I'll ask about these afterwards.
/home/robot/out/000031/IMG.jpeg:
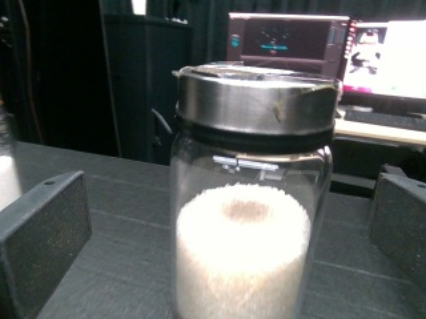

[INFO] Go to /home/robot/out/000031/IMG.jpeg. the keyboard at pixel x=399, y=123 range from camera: 143 centimeters
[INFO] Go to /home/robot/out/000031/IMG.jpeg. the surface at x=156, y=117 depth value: 170 centimeters
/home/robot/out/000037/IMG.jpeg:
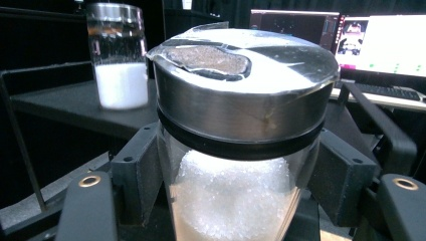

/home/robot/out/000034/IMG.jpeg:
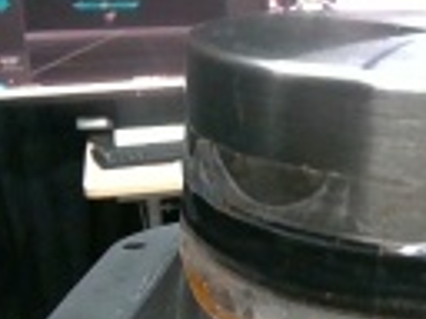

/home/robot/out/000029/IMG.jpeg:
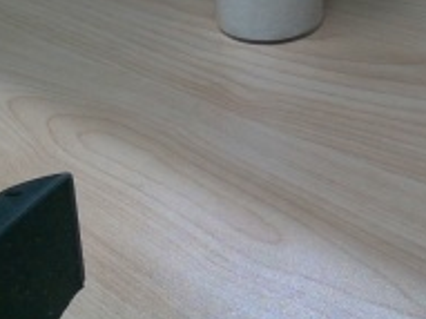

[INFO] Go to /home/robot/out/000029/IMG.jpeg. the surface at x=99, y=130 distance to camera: 21 centimeters
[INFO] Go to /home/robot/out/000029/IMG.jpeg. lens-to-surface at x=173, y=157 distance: 20 centimeters
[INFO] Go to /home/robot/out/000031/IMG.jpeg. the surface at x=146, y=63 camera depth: 153 centimeters
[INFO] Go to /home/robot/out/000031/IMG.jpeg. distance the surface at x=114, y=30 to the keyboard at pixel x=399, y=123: 153 centimeters
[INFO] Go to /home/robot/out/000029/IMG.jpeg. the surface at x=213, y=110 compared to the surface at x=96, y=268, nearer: the surface at x=96, y=268
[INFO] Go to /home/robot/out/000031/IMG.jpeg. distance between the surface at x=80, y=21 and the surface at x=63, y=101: 36 centimeters
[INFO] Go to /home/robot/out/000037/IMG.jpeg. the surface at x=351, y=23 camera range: 161 centimeters
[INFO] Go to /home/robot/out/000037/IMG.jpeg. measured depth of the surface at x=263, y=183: 7 centimeters
